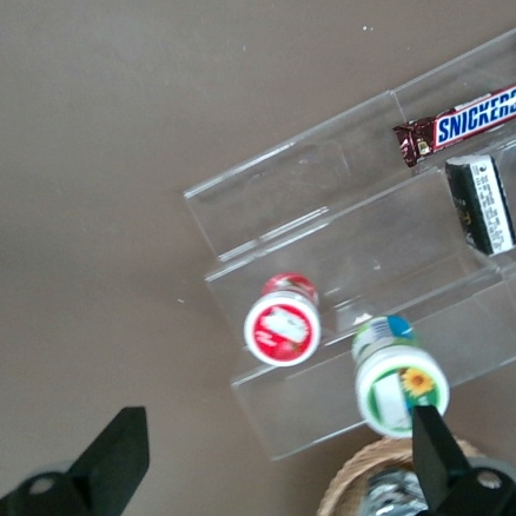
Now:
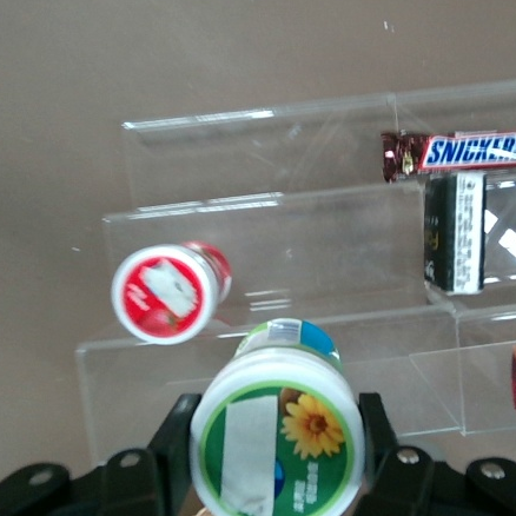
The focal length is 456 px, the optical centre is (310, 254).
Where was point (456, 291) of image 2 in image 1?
[496, 252]
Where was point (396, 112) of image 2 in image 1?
[398, 102]
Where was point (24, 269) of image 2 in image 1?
[148, 328]
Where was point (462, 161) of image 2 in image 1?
[469, 130]
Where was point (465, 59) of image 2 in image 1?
[444, 31]
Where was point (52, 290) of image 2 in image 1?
[174, 337]
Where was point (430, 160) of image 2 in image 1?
[441, 138]
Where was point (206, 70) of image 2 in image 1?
[229, 123]
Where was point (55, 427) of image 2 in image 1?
[215, 435]
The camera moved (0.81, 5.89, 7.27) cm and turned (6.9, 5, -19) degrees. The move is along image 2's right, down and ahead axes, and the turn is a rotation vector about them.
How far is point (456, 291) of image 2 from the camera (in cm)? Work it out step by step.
Match in image 1: (496, 252)
Lens distortion: small
Corrected for the turn = (496, 252) rotated by (-6.9, -5, 19) degrees = (436, 359)
Parallax in y = 359 - 291 = 68 px
Pixels from centre = 359 - 254 = 105 px
Depth = (focal length · move down - pixels from centre · move ahead) / parallax = (456 · 5.89 - 105 · 7.27) / 68 = (2685.84 - 763.35) / 68 = 1922.49 / 68 = 28.3 cm
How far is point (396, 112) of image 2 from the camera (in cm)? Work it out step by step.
Match in image 1: (398, 102)
Lens distortion: small
Corrected for the turn = (398, 102) rotated by (-6.9, -5, 19) degrees = (390, 190)
Parallax in y = 190 - 112 = 78 px
Pixels from centre = 190 - 254 = -64 px
Depth = (focal length · move down - pixels from centre · move ahead) / parallax = (456 · 5.89 - (-64) · 7.27) / 78 = (2685.84 - (-465.28)) / 78 = 3151.12 / 78 = 40.4 cm
